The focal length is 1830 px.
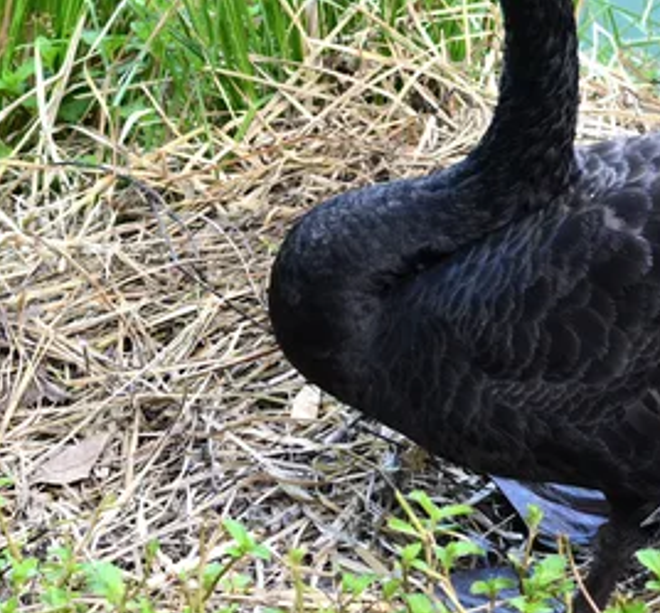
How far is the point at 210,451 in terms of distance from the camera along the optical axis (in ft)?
8.27

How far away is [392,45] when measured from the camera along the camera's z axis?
10.1 ft

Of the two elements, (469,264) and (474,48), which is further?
(474,48)

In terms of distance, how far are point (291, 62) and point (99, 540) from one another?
40.1 inches

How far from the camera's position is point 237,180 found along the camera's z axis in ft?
9.65

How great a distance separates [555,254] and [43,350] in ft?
2.78

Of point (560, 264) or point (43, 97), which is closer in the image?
point (560, 264)

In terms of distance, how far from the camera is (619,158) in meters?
2.41

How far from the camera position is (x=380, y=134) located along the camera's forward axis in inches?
119

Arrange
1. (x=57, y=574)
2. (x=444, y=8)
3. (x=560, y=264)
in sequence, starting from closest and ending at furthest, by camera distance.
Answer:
(x=57, y=574) < (x=560, y=264) < (x=444, y=8)

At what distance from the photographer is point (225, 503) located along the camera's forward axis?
245 centimetres

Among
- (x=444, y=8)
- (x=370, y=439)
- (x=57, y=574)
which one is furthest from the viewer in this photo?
(x=444, y=8)

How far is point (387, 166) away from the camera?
9.76ft

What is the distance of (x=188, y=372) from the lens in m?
2.66

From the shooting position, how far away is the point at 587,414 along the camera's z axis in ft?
7.14

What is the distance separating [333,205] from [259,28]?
82cm

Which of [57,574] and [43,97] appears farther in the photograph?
[43,97]

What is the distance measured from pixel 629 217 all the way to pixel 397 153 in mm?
829

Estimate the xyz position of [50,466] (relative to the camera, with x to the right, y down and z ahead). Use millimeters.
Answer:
(-383, 219, 2539)

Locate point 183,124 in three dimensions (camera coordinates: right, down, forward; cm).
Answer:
(-25, -31, 315)

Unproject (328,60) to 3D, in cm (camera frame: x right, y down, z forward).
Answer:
(0, -43, 314)

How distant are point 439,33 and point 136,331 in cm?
81

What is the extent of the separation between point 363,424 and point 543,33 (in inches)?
25.3
